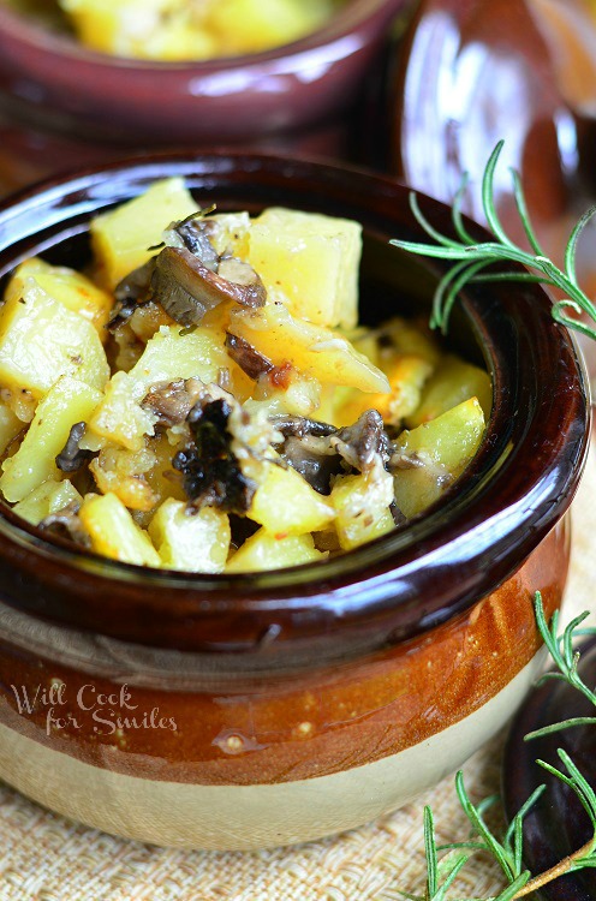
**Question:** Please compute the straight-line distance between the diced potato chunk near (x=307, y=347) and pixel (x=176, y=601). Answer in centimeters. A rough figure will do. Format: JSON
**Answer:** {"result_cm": 7}

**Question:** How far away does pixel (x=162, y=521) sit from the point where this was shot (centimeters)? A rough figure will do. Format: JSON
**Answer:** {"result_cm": 29}

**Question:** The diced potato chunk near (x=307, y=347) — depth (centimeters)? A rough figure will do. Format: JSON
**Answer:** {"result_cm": 32}

